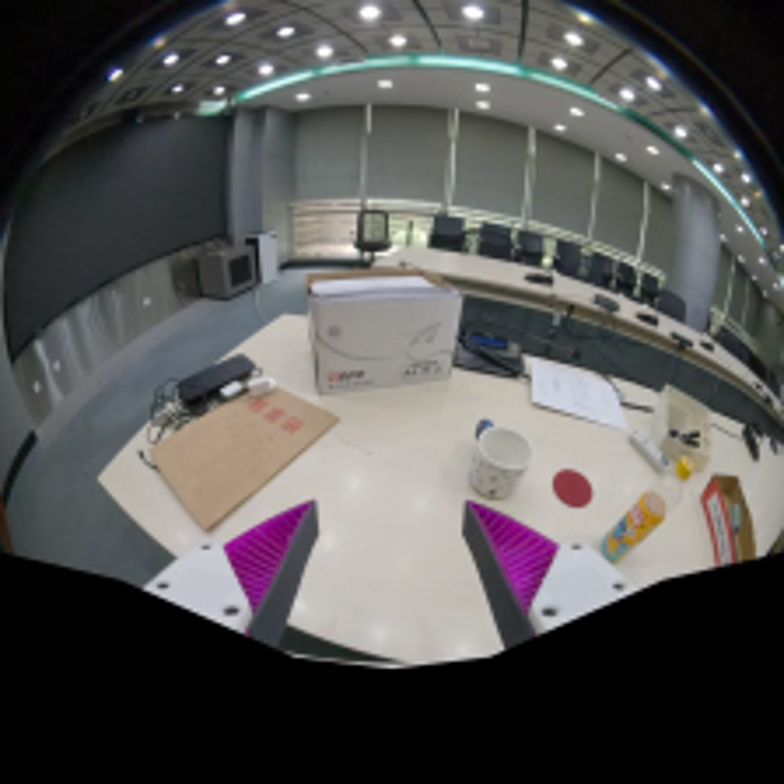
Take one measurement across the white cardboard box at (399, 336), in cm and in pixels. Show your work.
Real span ≈ 32.1 cm
Endpoints: (309, 336), (456, 336)
Span in the image = 456 - 309 = 147 px
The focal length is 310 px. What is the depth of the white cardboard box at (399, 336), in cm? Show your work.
Distance = focal length · real span / span in the image = 310 · 32.1 / 147 = 67.7 cm
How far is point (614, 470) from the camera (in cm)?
51.3
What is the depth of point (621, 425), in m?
0.633
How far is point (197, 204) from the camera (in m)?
2.774
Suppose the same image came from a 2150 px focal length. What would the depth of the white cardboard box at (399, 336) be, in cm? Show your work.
Distance = focal length · real span / span in the image = 2150 · 32.1 / 147 = 469.5 cm
